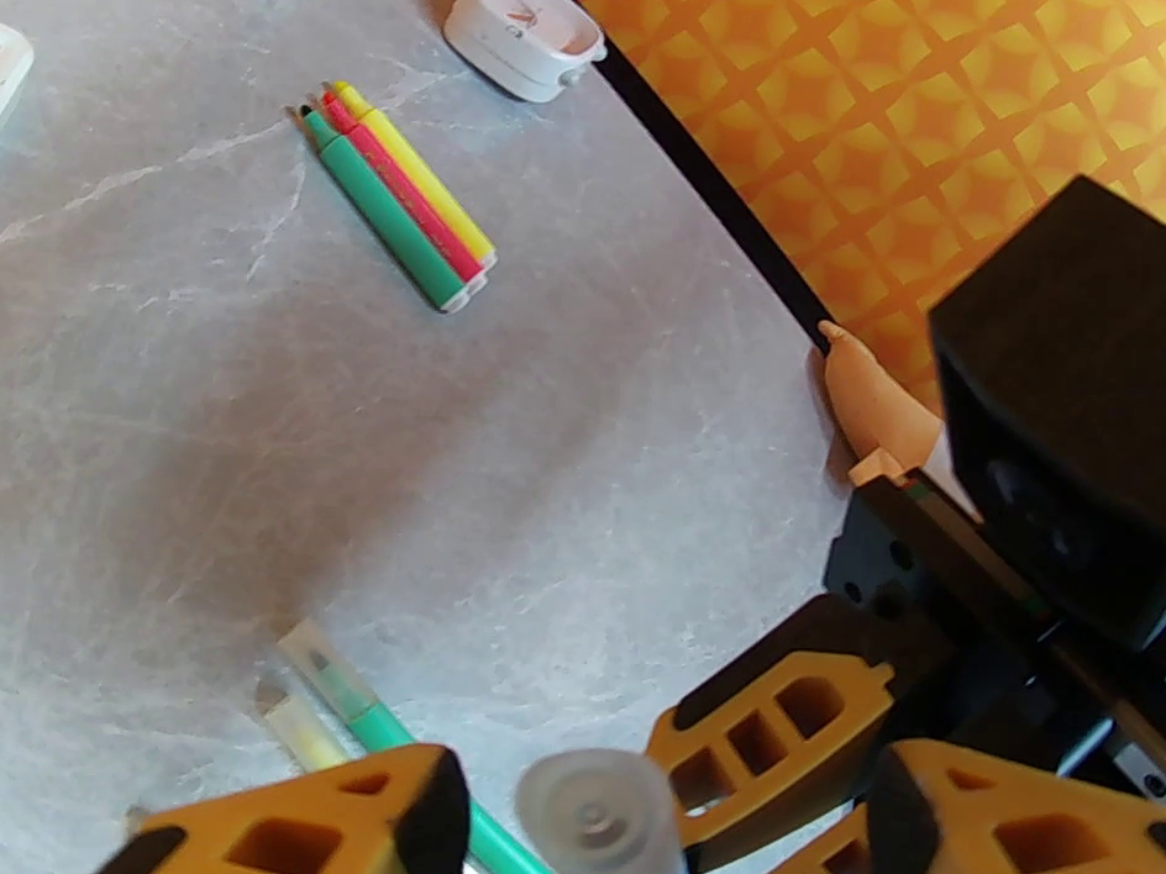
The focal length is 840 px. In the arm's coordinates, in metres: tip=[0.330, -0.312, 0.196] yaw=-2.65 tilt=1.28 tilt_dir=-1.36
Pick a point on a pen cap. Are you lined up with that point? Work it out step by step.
Pen cap: at (599, 809)
Spot straight below the gripper: (197, 807)
Error right in the image ≈ -0.002 m
Error up in the image ≈ -0.009 m
Image right, in the arm's axes = (cos(yaw), sin(yaw)) = (cos(-2.65), sin(-2.65)) = (-0.882, -0.472)
Image up, in the arm's axes = (-sin(yaw), cos(yaw)) = (0.472, -0.882)
Move = error right × image right + error up × image up = -0.002 × (-0.882, -0.472) + (-0.009) × (0.472, -0.882) = (-0.002, 0.009) m
New position = tip + move = (0.330, -0.312) + (-0.002, 0.009) = (0.328, -0.303) m
Length of the move = √((-0.002)² + 0.009²) = 0.009 m
Lined up (within 0.02 m)? 0.009 < 0.02, so yes
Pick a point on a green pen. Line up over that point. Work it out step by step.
Green pen: at (369, 194)
Spot straight below the gripper: (197, 807)
Error right in the image ≈ 0.006 m
Error up in the image ≈ 0.261 m
Image right, in the arm's axes = (cos(yaw), sin(yaw)) = (cos(-2.65), sin(-2.65)) = (-0.882, -0.472)
Image up, in the arm's axes = (-sin(yaw), cos(yaw)) = (0.472, -0.882)
Move = error right × image right + error up × image up = 0.006 × (-0.882, -0.472) + 0.261 × (0.472, -0.882) = (0.118, -0.233) m
New position = tip + move = (0.330, -0.312) + (0.118, -0.233) = (0.448, -0.545) m
Length of the move = √(0.118² + (-0.233)²) = 0.261 m
Already lined up (within 0.02 m)? 0.261 ≥ 0.02, so no
